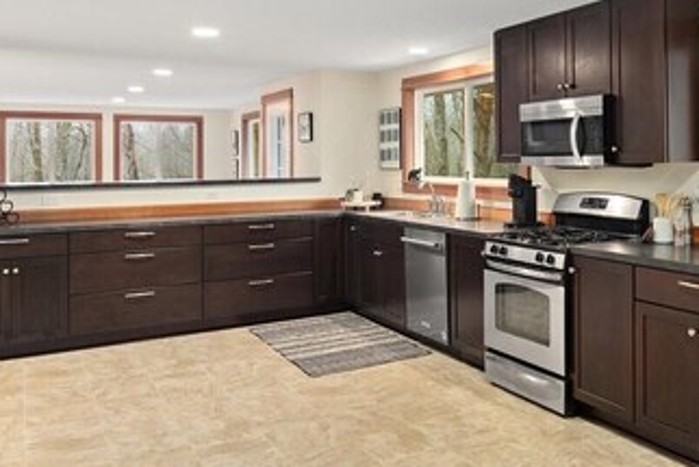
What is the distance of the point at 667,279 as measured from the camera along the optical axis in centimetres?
299

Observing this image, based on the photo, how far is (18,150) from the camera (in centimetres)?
1116

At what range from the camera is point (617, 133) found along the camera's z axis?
12.1ft

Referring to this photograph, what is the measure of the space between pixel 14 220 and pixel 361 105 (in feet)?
9.87

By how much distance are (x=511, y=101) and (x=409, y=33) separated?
90cm

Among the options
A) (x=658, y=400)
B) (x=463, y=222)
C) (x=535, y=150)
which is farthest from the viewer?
(x=463, y=222)

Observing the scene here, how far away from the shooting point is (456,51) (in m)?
5.55

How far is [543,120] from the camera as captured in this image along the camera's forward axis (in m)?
4.16

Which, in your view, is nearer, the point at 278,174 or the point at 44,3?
the point at 44,3

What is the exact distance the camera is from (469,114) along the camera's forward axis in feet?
18.6

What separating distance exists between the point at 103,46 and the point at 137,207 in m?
1.30

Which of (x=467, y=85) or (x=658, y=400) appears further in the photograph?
(x=467, y=85)

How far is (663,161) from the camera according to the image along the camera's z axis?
341cm

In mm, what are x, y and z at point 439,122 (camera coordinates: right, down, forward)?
(787, -963, 6135)

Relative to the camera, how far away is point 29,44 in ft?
18.9

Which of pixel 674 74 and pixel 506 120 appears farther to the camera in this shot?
pixel 506 120

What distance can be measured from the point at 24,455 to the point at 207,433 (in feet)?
2.56

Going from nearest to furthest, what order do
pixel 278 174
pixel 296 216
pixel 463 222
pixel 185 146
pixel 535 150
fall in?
pixel 535 150 → pixel 463 222 → pixel 296 216 → pixel 278 174 → pixel 185 146

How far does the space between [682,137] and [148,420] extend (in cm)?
312

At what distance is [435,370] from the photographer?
4642 millimetres

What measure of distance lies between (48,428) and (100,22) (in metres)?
2.44

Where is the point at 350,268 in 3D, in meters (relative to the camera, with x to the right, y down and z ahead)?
(0.04, 0.29, 6.30)

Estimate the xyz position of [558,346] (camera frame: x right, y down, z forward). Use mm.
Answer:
(1097, 593, 3673)
